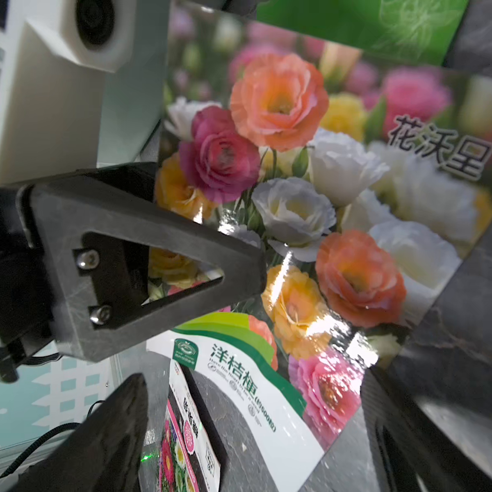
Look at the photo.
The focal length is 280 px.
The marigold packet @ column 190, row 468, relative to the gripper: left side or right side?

left

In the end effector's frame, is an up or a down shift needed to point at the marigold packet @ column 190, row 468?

down

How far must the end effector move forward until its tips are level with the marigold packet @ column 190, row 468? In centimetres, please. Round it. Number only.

6

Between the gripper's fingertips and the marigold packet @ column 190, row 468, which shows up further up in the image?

the gripper's fingertips

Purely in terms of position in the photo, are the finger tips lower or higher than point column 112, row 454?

higher

